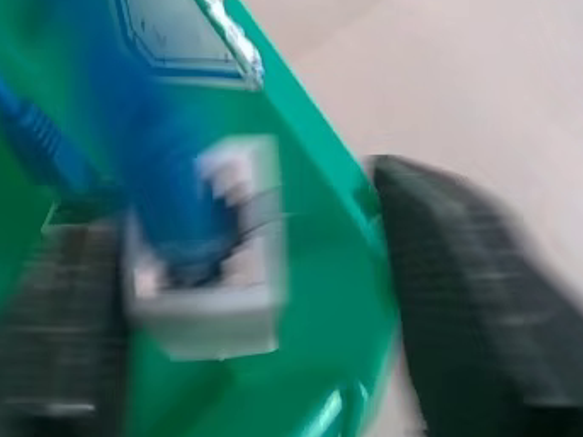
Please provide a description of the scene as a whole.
A bright green plastic object with a raised edge fills much of the view, with a pale, plain surface beyond it. A white block-like part and blue cable-like pieces are seen against the green plastic. Two dark gripper fingers appear at the lower left and the right, and much of the image is blurred.
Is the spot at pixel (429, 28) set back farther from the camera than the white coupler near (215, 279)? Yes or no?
Yes
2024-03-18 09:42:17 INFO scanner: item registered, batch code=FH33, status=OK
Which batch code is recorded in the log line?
The batch code is FH33.
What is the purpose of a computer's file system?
A file system organises how data is stored on and retrieved from a storage device.
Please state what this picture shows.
The picture shows a blurred close-up of a white block-like part with a blue plug-like piece at its opening, on a green plastic surface between two dark gripper fingers.
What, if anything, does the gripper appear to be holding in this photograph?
The gripper does not appear to be holding anything, as its dark fingers are spread apart.
